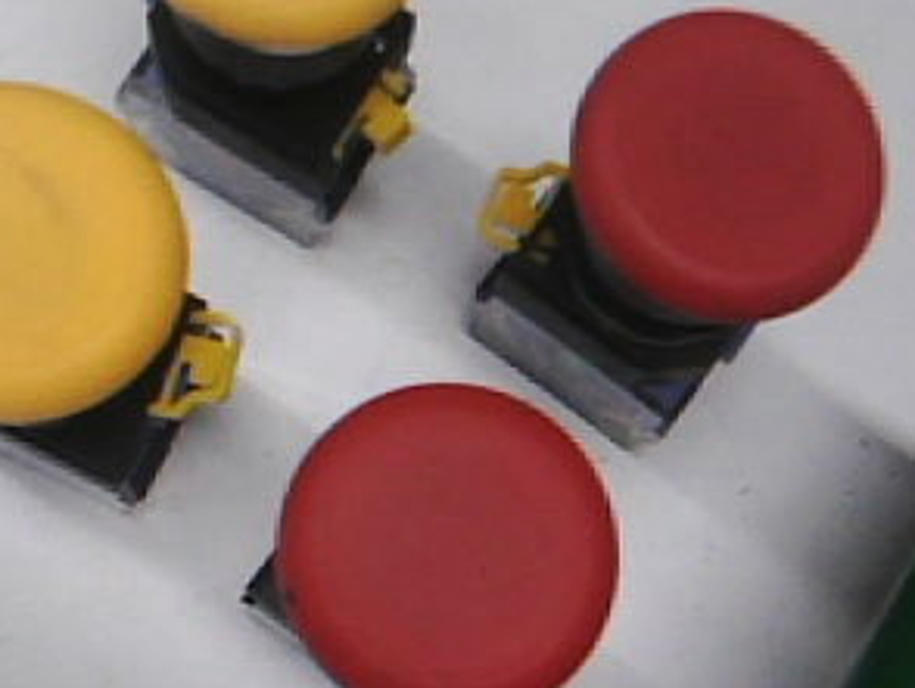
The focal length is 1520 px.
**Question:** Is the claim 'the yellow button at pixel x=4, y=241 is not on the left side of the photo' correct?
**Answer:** no

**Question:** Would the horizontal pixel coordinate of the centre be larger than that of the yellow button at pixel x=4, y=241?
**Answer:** yes

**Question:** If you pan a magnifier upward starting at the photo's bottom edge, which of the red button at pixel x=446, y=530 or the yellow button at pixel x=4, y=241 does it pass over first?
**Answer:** the red button

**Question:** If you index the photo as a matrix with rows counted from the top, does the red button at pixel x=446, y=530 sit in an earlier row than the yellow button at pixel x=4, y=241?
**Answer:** no

